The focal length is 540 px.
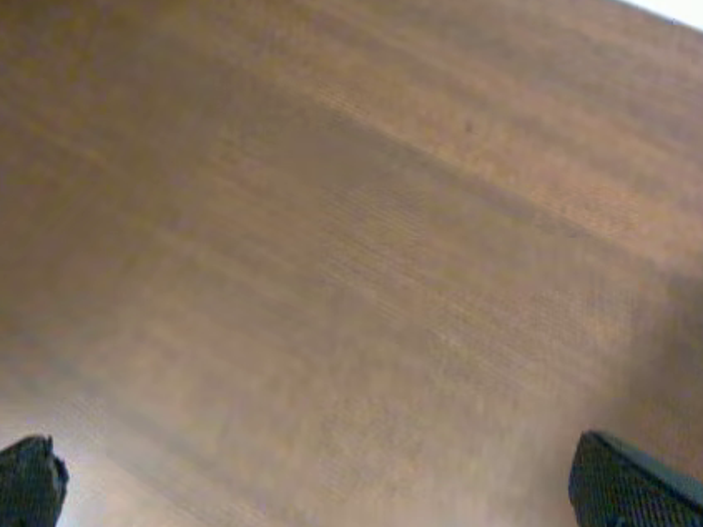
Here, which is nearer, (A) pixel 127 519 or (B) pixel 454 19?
(A) pixel 127 519

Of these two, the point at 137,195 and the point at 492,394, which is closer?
the point at 492,394

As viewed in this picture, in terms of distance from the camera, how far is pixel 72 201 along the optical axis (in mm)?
361

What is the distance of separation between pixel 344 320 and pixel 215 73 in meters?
0.19

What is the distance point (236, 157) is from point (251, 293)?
9.3 cm

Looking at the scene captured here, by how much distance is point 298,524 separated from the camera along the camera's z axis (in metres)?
0.32

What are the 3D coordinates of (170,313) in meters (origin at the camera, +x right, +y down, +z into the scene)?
(-0.118, 0.032, 0.345)

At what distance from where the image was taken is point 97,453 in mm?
332

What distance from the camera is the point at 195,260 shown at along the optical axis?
350 mm

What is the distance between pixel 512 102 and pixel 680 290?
15.3 centimetres

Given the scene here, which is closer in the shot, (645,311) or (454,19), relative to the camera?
(645,311)

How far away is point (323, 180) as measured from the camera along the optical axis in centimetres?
35.3

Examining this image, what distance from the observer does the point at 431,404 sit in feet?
1.07

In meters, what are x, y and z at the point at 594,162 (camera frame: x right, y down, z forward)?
(0.150, -0.063, 0.345)

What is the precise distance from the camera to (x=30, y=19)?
0.39 m

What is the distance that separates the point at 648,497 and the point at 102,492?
1.114ft

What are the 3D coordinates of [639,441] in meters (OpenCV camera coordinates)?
(0.165, 0.102, 0.317)

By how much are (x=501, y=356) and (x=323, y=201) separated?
14.6cm

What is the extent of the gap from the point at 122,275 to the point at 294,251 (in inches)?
4.62

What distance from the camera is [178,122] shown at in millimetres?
366

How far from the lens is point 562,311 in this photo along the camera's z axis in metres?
0.33
